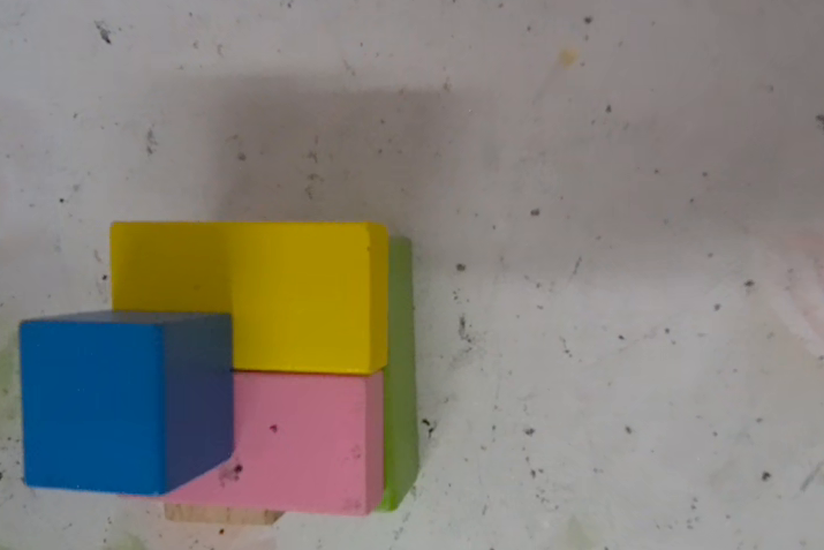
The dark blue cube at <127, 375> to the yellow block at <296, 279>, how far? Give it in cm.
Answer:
4.0
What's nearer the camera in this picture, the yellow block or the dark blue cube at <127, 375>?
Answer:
dark blue cube
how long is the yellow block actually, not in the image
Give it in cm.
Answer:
6.1
